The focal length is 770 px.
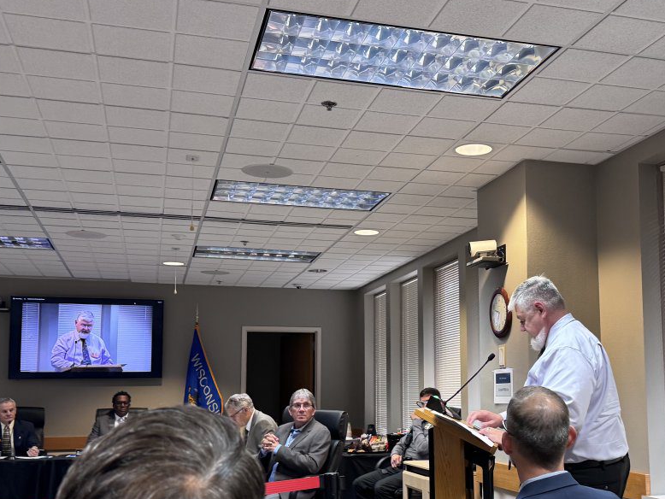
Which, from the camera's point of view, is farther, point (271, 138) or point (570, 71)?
point (271, 138)

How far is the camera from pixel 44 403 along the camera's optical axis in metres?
10.3

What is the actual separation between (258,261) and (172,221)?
83.2 inches

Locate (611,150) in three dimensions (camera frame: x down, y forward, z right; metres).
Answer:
(-0.62, 4.78, 1.76)

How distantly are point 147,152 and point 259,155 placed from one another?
27.5 inches

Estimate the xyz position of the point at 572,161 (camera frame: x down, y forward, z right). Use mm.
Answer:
(-583, 5015, 1582)

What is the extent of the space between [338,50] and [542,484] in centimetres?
239

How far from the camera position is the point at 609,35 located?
3344 millimetres

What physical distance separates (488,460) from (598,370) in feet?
2.32

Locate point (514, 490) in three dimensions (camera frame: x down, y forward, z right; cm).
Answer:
(162, 495, 121)

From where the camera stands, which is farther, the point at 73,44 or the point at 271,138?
the point at 271,138

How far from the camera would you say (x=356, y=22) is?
11.1ft

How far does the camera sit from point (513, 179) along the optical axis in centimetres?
519

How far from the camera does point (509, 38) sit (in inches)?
135

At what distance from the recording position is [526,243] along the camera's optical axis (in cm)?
488

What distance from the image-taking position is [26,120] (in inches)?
180

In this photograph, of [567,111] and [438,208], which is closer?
[567,111]

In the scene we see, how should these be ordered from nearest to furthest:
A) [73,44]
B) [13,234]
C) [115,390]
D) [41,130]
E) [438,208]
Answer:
[73,44] < [41,130] < [438,208] < [13,234] < [115,390]

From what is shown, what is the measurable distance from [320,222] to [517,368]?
2.66m

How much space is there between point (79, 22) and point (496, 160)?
2.70 metres

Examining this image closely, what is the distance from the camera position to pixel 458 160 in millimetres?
5095

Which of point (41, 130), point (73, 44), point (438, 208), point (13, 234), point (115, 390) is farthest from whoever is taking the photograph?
point (115, 390)

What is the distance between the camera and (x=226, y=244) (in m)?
8.08
